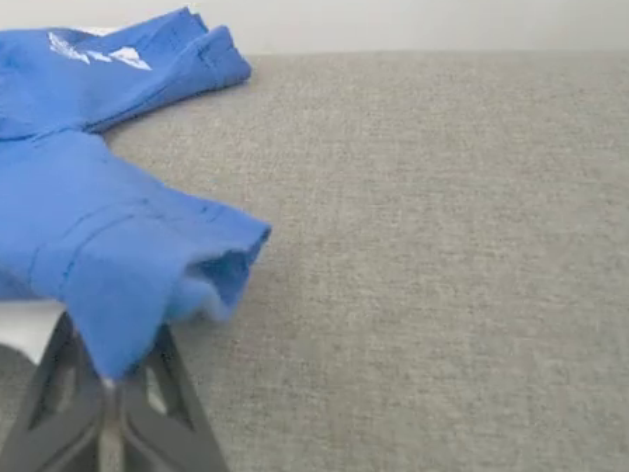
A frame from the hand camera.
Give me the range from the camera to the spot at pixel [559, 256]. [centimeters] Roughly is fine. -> The depth is 23 centimeters.
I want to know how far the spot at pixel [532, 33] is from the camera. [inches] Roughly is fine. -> The spot at pixel [532, 33] sits about 20 inches away.
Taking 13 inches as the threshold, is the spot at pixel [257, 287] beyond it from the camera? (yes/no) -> No
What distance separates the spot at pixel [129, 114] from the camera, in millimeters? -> Approximately 287 millimeters.
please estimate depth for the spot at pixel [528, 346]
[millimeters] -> About 206 millimeters from the camera.
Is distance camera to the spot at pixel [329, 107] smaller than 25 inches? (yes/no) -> Yes
